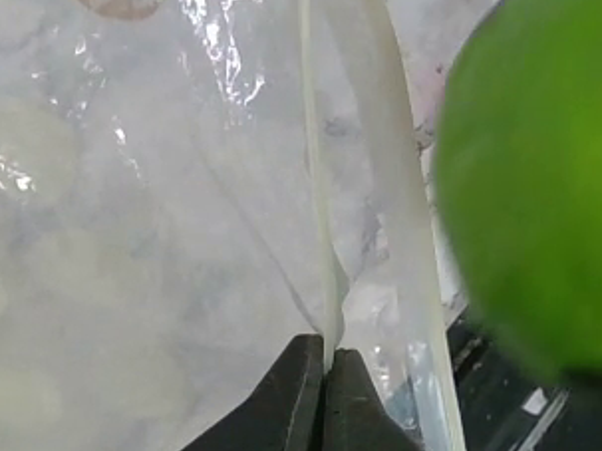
- What's the z-distance of the spot at (455, 104) from the camera? Roughly is fine. Spell it out.
- one hundred twenty-one millimetres
- What's the z-distance of the zip-top bag at (72, 122) from the camera? Roughly is fine. Spell it out.
- three hundred fourteen millimetres
- What's the z-distance of the spot at (320, 92) from the camera? Roughly is fine. Spell it out.
- three hundred sixty-one millimetres
- What's the z-distance of the spot at (14, 312) from the camera? Roughly is fine. Spell it out.
- three hundred eight millimetres
- What's the z-distance of the spot at (330, 440) from the camera? Roughly is fine. Spell it out.
- ninety-four millimetres
- What's the z-distance of the spot at (555, 408) from the camera? Roughly is fine. Spell it out.
- four hundred forty-eight millimetres
- what is distance of the spot at (84, 346) to the camera
Roughly is fine. Spell it out.
- three hundred twenty-one millimetres
- I'm wondering how far the zip-top bag at (72, 122) is from the spot at (320, 92). Roughly is fine. Spell it out.
- one hundred eleven millimetres
